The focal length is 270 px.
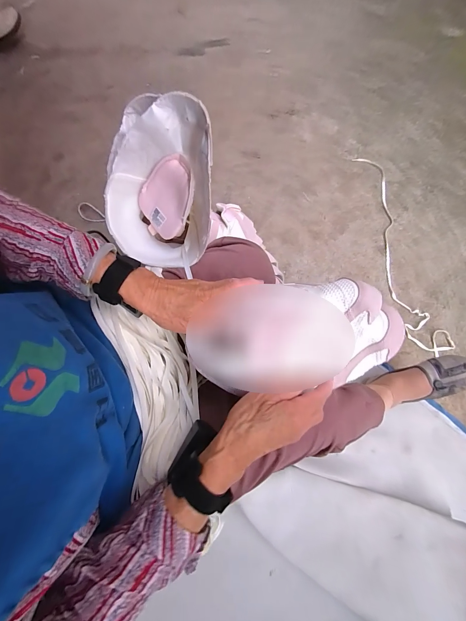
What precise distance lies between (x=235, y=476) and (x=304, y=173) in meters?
0.93

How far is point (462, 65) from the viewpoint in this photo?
3.353 feet

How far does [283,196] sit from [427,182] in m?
0.48

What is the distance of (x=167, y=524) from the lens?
0.805 feet

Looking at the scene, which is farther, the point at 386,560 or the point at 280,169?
the point at 280,169

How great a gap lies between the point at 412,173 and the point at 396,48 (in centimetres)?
56.8

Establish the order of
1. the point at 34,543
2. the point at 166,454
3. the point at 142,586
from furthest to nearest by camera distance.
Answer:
the point at 166,454, the point at 142,586, the point at 34,543

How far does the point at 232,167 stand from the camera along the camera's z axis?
3.031ft

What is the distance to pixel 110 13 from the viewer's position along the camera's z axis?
1.19 meters

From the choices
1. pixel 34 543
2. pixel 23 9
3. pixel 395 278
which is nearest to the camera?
pixel 34 543

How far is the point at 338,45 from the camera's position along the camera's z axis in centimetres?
105.8

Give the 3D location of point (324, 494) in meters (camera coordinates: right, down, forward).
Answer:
(0.210, 0.424, 0.631)

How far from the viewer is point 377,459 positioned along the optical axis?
669 millimetres

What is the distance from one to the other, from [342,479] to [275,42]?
1558 millimetres

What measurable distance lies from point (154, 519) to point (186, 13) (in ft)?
5.63

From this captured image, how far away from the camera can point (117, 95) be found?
3.280ft

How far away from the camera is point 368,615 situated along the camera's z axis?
0.58 meters

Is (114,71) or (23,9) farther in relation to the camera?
(23,9)

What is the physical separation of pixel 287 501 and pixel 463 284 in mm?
786

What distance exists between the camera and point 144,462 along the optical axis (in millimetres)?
331

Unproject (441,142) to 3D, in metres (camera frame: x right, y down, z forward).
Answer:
(0.727, -0.591, 0.954)

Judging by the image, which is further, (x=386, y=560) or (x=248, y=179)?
(x=248, y=179)

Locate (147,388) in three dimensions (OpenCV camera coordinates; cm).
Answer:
(-11.5, 10.5, 36.4)
